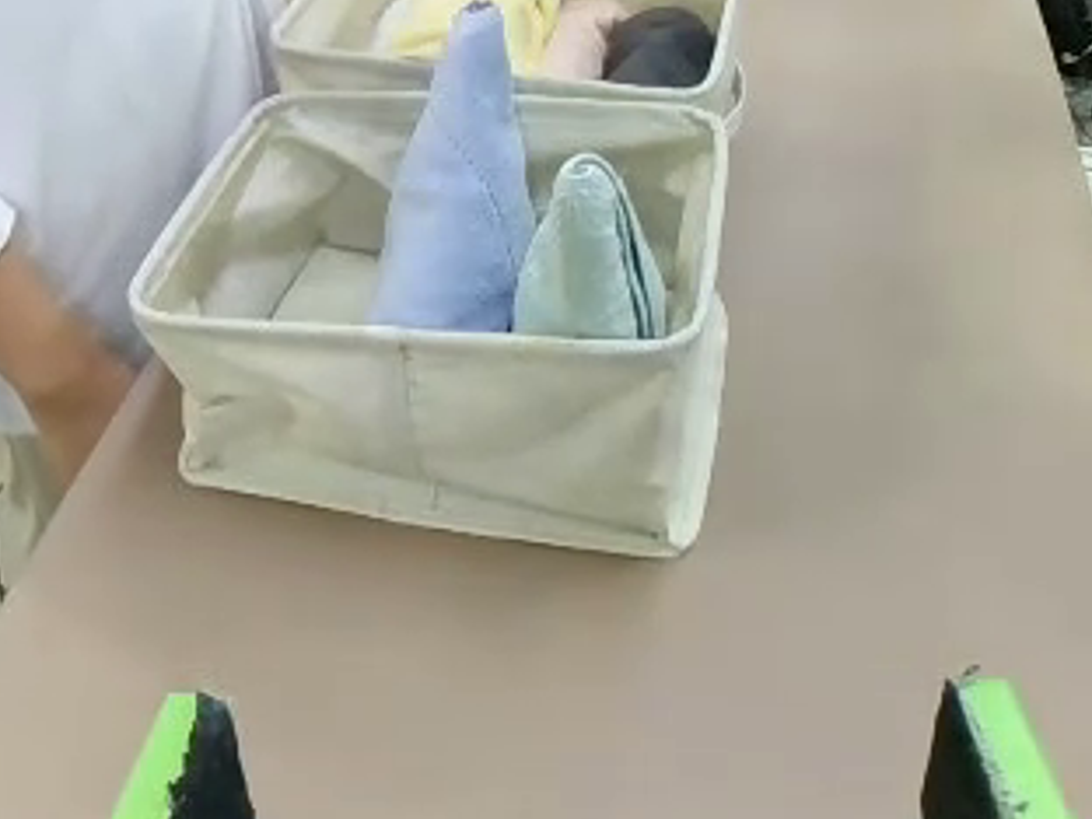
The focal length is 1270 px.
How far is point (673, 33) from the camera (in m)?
0.864
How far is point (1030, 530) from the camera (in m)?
0.649
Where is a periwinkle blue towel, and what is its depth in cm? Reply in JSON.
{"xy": [463, 218], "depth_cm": 63.7}
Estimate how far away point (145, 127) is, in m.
0.753
